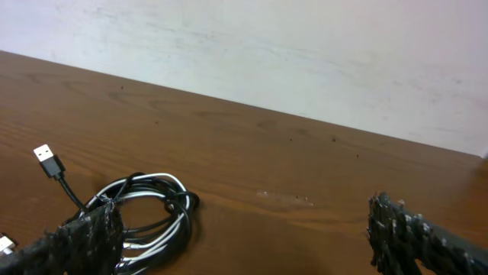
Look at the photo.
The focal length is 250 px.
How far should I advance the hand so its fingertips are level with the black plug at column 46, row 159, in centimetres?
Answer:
13.2 centimetres
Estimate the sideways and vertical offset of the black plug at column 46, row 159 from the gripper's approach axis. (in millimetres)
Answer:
left: 189 millimetres, down: 47 millimetres
